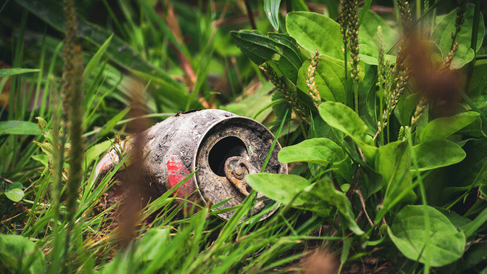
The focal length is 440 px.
To grasp the rusty metal cap @ (234, 162), the gripper must open about 54 millimeters.
For the metal rim @ (203, 139), the width is 53 millimeters.
